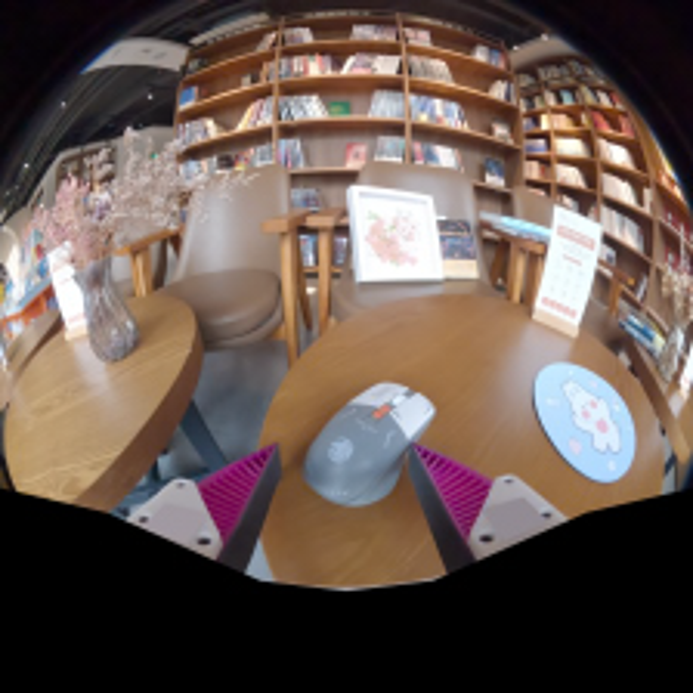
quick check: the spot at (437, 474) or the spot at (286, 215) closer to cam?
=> the spot at (437, 474)
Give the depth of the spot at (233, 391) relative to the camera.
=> 1.026 meters
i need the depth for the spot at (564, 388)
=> 0.257 meters
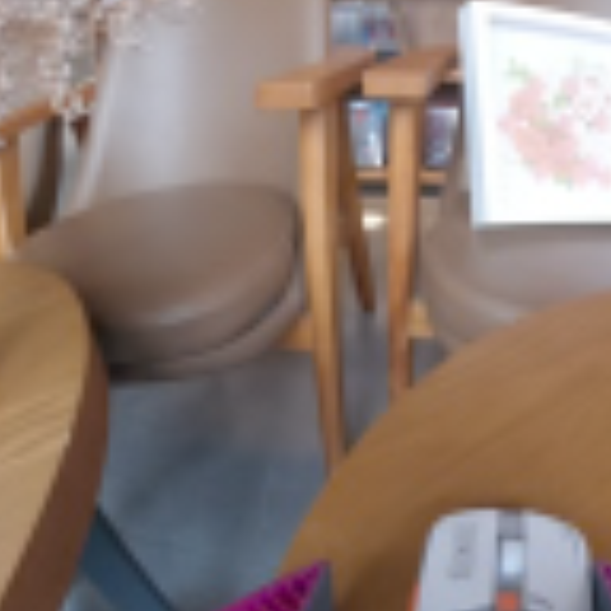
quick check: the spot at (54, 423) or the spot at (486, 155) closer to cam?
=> the spot at (54, 423)
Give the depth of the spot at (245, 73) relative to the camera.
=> 0.878 meters
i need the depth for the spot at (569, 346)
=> 0.299 meters
